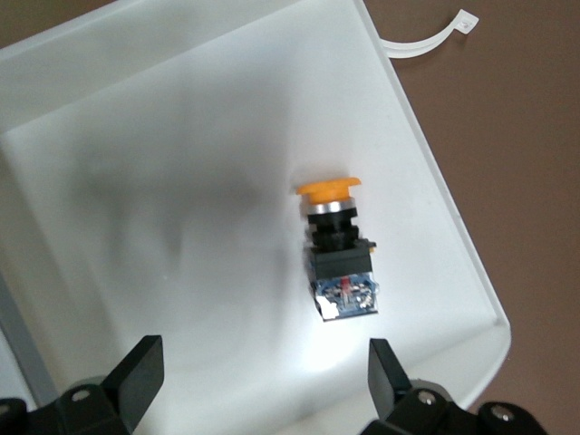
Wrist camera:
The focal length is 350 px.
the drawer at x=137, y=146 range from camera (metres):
0.222
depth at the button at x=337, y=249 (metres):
0.205
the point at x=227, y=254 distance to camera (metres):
0.226
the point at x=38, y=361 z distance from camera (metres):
0.214
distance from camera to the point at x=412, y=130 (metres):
0.230
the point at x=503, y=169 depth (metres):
0.427
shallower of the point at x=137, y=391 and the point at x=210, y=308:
point at x=137, y=391
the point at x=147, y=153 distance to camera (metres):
0.223
